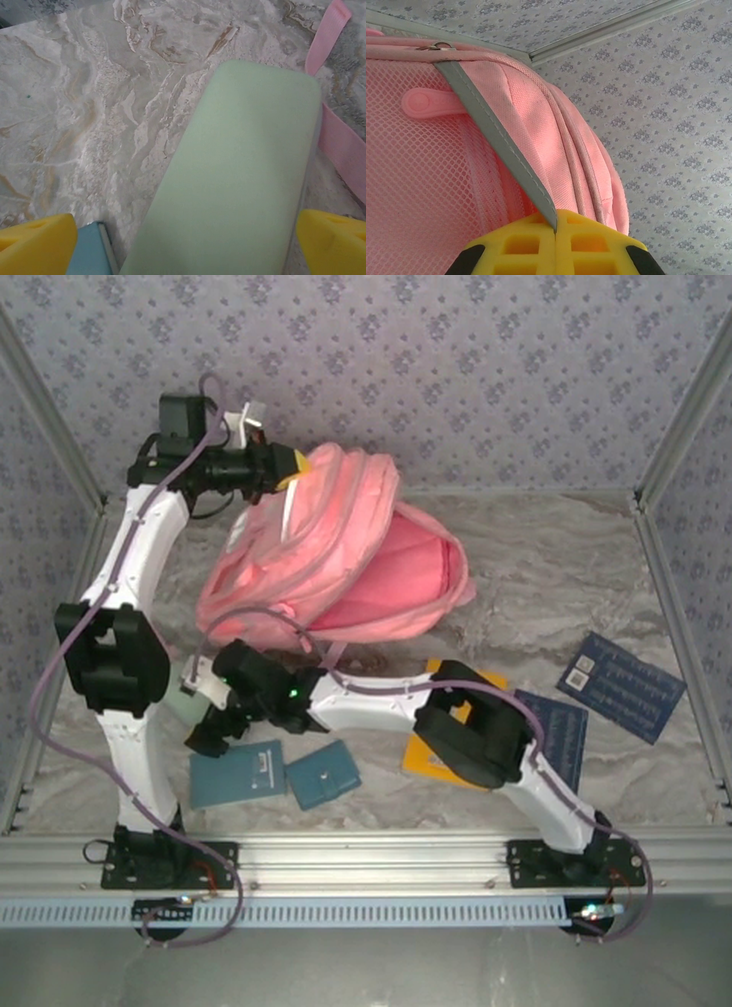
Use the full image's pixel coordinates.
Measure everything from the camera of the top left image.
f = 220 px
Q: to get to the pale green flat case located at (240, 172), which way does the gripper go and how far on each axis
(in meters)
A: right: 0.028 metres / up: 0.007 metres / forward: 0.027 metres
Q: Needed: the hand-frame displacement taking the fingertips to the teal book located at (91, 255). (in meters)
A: left: 0.057 metres / down: 0.051 metres / forward: 0.023 metres
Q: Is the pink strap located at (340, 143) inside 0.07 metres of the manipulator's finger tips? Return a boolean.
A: false
